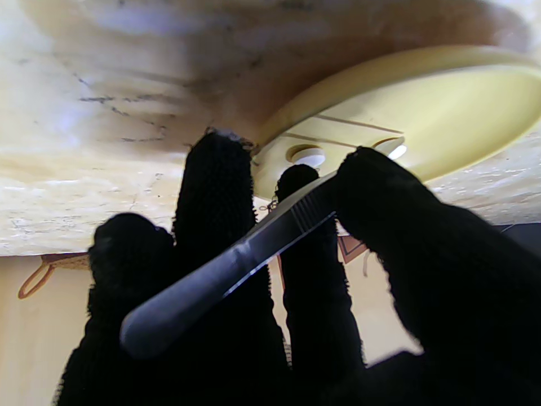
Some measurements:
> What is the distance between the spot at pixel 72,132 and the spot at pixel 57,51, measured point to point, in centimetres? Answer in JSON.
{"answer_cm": 4.0}
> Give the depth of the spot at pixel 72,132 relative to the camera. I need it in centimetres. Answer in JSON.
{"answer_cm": 10.6}
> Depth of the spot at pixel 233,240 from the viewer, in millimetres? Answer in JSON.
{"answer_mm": 83}
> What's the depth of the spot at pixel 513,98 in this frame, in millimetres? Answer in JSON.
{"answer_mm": 94}
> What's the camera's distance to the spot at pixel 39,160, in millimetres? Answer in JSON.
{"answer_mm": 121}
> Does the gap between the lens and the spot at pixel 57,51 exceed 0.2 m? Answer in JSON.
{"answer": false}
